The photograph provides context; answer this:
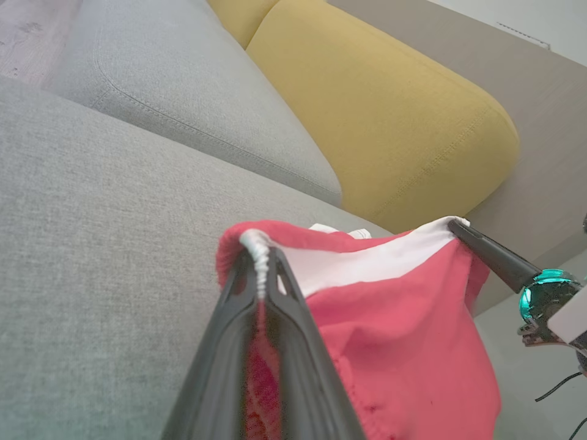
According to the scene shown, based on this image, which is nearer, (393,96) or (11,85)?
(11,85)

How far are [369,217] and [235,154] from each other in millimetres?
388

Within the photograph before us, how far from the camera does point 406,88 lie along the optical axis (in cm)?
73.8

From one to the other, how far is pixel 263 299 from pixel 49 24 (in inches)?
62.18

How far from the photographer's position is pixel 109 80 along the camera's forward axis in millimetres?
362

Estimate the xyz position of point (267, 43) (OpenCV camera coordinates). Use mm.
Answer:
(-109, -734, 1252)

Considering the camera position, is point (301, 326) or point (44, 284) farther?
point (44, 284)

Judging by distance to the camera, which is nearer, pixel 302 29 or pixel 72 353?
pixel 72 353

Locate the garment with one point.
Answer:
[394,324]

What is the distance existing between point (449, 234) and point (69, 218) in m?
0.316

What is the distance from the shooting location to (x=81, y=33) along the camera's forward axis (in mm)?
476

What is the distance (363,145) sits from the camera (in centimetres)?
76.9

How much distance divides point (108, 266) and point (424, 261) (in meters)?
0.234

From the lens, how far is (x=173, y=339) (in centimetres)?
12.0

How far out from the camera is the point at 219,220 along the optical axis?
205mm

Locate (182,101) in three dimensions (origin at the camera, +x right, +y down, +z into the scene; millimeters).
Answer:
(-160, -173, 422)

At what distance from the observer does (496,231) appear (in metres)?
0.817

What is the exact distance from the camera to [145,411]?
0.095 meters
